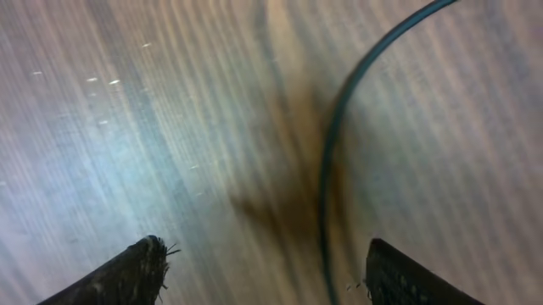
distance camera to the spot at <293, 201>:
0.129 m
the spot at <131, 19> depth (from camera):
0.123 m
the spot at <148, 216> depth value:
0.135 m
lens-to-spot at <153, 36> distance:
0.124 m
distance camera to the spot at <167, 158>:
0.130 m
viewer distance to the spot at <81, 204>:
0.137 m
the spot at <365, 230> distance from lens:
0.128 m
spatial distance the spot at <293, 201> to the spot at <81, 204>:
0.106 m
